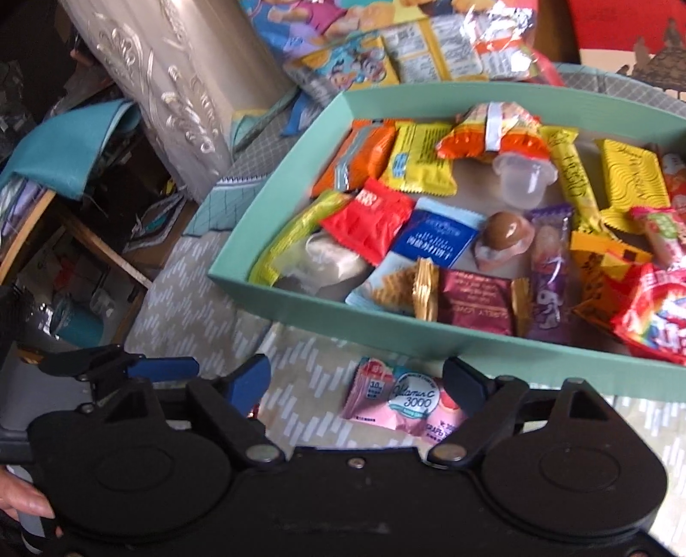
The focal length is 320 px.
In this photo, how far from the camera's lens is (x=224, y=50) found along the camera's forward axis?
40.6 cm

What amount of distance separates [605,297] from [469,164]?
0.528ft

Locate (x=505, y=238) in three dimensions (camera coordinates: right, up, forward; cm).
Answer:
(9.5, 2.9, 18.4)

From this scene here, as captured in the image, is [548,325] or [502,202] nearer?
[548,325]

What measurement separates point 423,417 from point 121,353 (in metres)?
0.219

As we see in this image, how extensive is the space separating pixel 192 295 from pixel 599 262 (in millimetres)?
331

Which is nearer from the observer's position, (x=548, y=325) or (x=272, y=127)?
(x=548, y=325)

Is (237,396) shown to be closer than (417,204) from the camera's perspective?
Yes

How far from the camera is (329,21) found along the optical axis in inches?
10.75

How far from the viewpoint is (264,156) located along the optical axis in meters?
0.391

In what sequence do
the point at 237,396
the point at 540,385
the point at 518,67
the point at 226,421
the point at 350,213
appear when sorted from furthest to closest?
the point at 518,67, the point at 350,213, the point at 540,385, the point at 237,396, the point at 226,421

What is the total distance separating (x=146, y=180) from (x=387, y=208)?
1039 millimetres

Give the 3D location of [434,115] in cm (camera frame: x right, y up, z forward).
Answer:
(7.8, 16.3, 27.1)

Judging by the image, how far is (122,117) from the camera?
0.402 meters

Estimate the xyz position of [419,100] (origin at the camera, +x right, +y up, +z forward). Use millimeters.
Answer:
(63, 176, 266)

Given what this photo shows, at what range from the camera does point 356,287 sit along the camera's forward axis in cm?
20.7

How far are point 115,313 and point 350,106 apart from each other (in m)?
1.460

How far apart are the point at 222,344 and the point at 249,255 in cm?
7.6

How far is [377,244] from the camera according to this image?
0.204m

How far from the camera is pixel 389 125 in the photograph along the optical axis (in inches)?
11.41

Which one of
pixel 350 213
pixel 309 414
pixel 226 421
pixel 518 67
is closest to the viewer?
pixel 226 421

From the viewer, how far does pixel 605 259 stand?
131mm

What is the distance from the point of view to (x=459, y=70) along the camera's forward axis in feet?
0.927
